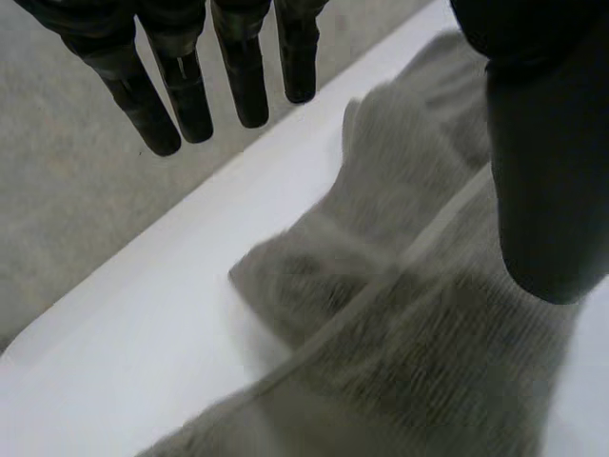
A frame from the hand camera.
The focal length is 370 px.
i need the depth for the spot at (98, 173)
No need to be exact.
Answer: About 57 centimetres.
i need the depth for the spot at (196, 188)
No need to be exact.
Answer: About 63 centimetres.
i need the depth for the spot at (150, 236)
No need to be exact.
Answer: About 58 centimetres.
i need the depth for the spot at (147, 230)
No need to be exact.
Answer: About 61 centimetres.
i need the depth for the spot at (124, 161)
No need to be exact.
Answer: About 58 centimetres.
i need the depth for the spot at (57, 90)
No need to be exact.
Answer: About 52 centimetres.
